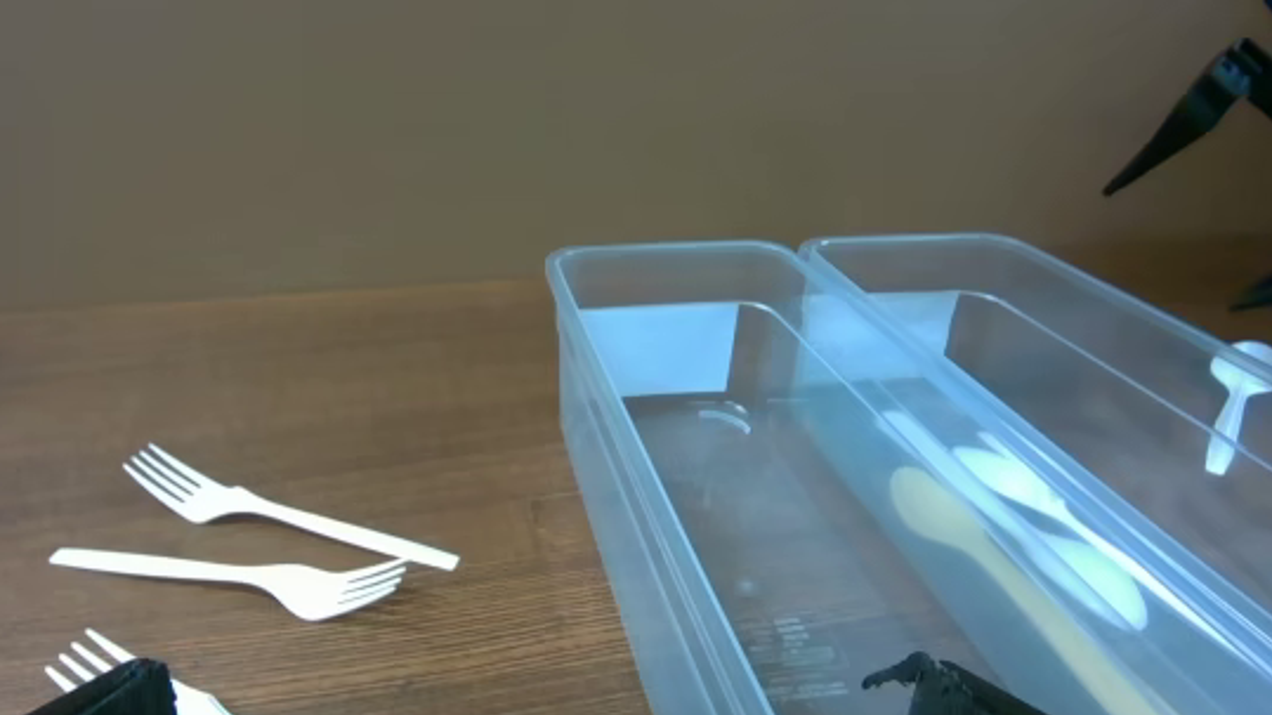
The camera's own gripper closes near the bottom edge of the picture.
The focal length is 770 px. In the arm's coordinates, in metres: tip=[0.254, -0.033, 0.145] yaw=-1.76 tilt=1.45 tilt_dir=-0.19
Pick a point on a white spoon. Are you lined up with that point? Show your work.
White spoon: at (1244, 385)
Spot straight below the gripper: below the picture
Error right in the picture ~ 0.281 m
Error up in the picture ~ 0.202 m
Picture right, in the arm's axes = (cos(yaw), sin(yaw)) = (cos(-1.76), sin(-1.76)) = (-0.188, -0.982)
Picture up, in the arm's axes = (-sin(yaw), cos(yaw)) = (0.982, -0.188)
Move = error right * picture right + error up * picture up = 0.281 * (-0.188, -0.982) + 0.202 * (0.982, -0.188) = (0.146, -0.314) m
Target = tip + move = (0.254, -0.033) + (0.146, -0.314) = (0.400, -0.347) m
Length of the move = sqrt(0.146**2 + (-0.314)**2) = 0.346 m
Lined up (within 0.02 m)? 0.346 >= 0.02, so no
